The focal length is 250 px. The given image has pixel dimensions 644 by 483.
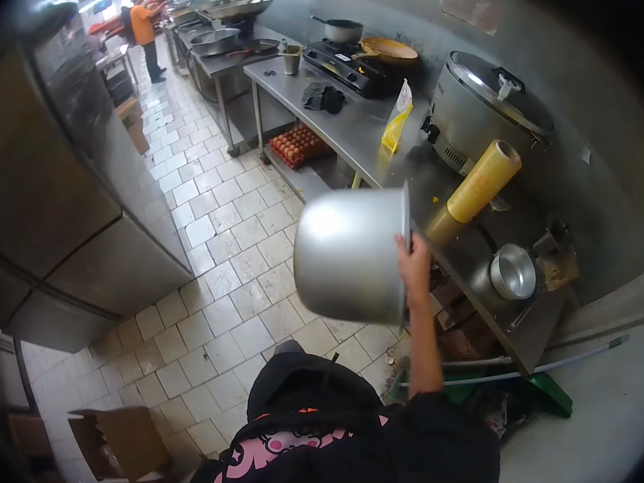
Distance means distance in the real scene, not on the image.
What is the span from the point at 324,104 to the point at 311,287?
82.8 cm

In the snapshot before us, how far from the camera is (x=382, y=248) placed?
0.444m

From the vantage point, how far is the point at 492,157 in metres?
0.536

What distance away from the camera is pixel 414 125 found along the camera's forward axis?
1075 millimetres

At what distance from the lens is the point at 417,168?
3.172 feet

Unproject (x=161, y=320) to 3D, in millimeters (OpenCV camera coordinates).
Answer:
(-1042, 521, 1333)

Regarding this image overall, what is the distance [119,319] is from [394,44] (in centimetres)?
244.5

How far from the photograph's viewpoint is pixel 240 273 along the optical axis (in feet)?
4.996

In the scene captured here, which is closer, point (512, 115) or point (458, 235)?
point (512, 115)

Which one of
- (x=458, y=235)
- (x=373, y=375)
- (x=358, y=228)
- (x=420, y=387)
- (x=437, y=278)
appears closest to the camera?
(x=420, y=387)

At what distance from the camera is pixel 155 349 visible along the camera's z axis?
124.6cm

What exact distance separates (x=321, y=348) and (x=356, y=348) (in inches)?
7.98

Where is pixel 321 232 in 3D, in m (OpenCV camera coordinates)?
(0.000, -0.018, 0.487)

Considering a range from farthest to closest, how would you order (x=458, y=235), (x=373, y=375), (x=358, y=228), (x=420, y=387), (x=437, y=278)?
(x=373, y=375) > (x=437, y=278) > (x=458, y=235) > (x=358, y=228) > (x=420, y=387)

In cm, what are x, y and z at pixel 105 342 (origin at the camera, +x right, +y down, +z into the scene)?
(-158.9, 75.5, 121.2)

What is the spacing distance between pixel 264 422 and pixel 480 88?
0.906 m

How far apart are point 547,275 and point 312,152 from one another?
1.554m

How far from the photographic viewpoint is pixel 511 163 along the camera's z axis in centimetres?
51.1

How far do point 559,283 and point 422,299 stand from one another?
84.0 cm

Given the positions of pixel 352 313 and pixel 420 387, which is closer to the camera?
pixel 420 387

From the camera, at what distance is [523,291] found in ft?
2.036

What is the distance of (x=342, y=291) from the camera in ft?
1.569

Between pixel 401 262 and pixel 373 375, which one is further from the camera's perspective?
pixel 373 375
